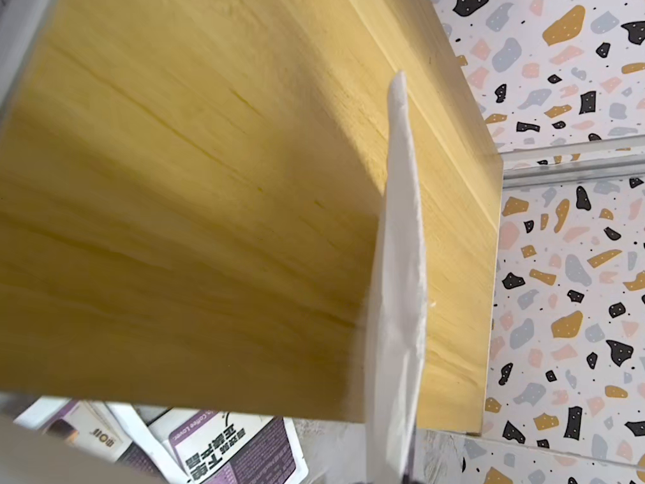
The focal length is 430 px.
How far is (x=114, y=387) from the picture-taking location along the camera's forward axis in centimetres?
9.1

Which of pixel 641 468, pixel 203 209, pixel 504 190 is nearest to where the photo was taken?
pixel 203 209

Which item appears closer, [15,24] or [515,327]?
[15,24]

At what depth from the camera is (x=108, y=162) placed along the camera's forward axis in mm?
92

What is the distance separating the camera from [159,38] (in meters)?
0.101

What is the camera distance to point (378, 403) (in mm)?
85

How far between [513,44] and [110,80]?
605 mm

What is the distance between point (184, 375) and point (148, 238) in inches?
1.18

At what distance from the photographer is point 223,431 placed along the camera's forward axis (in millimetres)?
298

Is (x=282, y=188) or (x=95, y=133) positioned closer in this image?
(x=95, y=133)

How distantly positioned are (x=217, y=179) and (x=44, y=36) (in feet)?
0.131

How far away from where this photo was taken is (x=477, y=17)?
0.544 m

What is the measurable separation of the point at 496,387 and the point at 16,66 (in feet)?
2.695

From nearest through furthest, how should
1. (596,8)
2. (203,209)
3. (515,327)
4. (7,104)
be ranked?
(7,104)
(203,209)
(596,8)
(515,327)

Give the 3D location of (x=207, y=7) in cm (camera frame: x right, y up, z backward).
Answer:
(-2.6, 5.2, -11.1)

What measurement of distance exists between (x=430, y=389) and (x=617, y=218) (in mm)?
712

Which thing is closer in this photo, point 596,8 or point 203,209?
point 203,209

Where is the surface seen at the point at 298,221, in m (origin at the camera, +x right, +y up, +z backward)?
(-0.006, 0.005, -0.132)

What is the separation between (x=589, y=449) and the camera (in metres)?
0.643

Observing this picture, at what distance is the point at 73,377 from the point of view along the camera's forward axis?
86 millimetres

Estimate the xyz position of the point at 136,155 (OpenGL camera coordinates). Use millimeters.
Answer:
(-37, 16, -96)

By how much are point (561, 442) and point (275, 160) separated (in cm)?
76.9

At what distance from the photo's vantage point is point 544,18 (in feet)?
1.702
